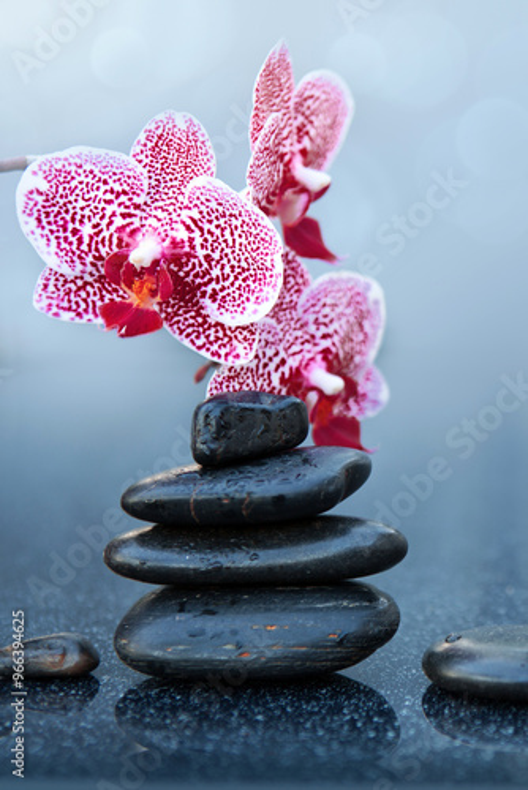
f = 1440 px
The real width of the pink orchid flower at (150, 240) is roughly 0.076 metres.
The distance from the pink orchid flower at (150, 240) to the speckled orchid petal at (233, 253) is 0.023 metres.
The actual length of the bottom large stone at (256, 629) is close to 0.078 metres.
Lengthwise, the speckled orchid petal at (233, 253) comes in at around 0.041 metres.
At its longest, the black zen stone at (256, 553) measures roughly 0.084 metres.
